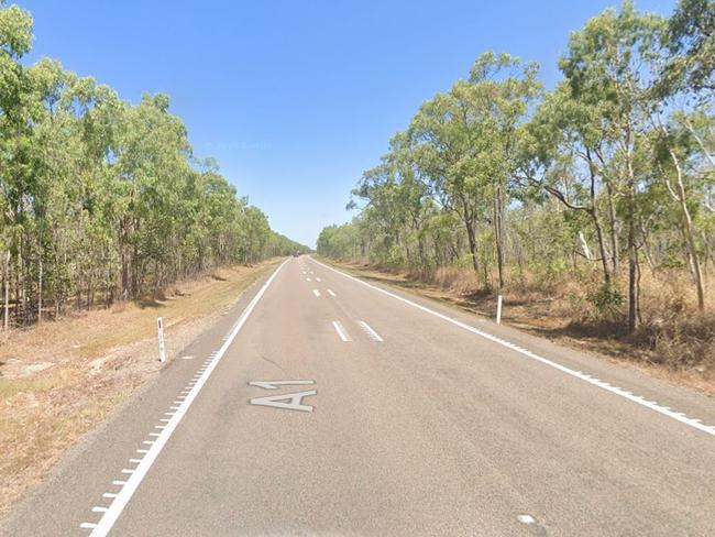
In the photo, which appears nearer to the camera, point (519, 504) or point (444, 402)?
point (519, 504)

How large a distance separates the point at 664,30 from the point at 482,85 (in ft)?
40.0

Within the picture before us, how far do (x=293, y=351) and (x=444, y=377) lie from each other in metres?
3.78

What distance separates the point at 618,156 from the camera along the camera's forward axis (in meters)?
12.1

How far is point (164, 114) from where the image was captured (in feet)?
81.5

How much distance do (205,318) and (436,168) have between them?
18.2m

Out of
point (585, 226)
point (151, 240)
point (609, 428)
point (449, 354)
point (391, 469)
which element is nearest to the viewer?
point (391, 469)

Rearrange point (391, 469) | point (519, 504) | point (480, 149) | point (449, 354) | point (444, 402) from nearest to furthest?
1. point (519, 504)
2. point (391, 469)
3. point (444, 402)
4. point (449, 354)
5. point (480, 149)

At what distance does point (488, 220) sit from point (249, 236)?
181ft

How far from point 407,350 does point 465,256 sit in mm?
18937

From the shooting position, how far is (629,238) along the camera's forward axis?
1094cm

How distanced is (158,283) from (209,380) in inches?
1045

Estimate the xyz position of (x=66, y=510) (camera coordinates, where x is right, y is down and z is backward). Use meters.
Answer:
(-2.54, 2.11, -3.54)

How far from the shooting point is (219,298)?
22391 millimetres

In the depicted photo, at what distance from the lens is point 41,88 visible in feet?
38.7

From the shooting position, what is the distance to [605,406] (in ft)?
18.8

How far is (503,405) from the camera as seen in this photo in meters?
5.78

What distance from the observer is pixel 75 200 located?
714 inches

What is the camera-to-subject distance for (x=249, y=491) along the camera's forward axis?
377cm

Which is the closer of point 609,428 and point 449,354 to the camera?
point 609,428

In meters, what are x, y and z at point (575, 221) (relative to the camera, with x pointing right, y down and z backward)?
(8.09, -1.73, -15.01)

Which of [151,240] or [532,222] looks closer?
[151,240]

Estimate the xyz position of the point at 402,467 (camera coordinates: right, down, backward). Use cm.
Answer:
(45, 202, -413)
